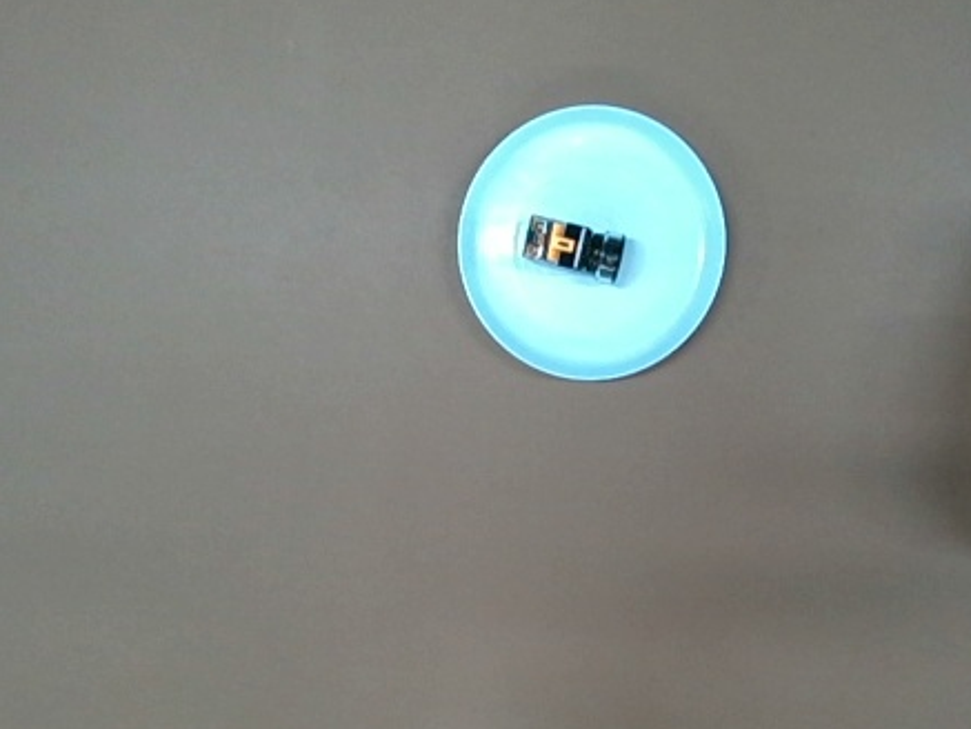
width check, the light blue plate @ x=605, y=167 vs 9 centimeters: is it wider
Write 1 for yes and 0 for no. 1
